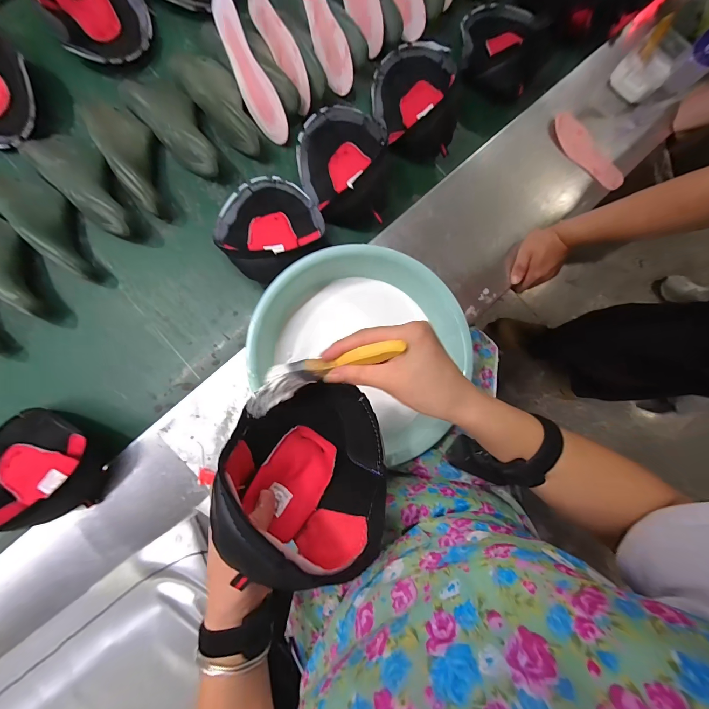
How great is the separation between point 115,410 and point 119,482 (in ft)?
0.385

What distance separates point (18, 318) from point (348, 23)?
780 mm

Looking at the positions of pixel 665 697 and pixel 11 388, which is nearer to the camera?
pixel 665 697

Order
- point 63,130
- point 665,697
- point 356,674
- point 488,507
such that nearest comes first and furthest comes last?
point 665,697, point 356,674, point 488,507, point 63,130

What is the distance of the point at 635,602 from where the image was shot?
0.177 metres

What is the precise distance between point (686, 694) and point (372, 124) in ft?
2.243

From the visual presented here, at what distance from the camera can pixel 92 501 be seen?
0.482 m

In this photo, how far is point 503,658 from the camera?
0.174 metres

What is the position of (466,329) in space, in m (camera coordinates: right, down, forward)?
(0.163, -0.036, 0.460)

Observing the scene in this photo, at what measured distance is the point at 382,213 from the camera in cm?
58.6

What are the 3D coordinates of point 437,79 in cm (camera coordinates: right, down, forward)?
(15.4, -50.8, 58.7)

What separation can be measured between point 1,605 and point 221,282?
580mm

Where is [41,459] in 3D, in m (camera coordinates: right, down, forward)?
(-0.466, 0.156, 0.473)

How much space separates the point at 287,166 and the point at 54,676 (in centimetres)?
88.3

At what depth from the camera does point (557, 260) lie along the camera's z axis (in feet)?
1.879

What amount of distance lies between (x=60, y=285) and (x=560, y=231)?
2.843 feet

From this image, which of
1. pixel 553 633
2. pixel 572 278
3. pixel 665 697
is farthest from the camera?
pixel 572 278

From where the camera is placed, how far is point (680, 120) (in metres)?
0.641

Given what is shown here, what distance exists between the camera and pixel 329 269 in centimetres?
47.3

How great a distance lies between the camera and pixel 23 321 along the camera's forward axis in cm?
53.7

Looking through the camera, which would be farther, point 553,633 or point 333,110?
point 333,110

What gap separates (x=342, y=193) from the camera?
548mm

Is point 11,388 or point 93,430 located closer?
point 93,430
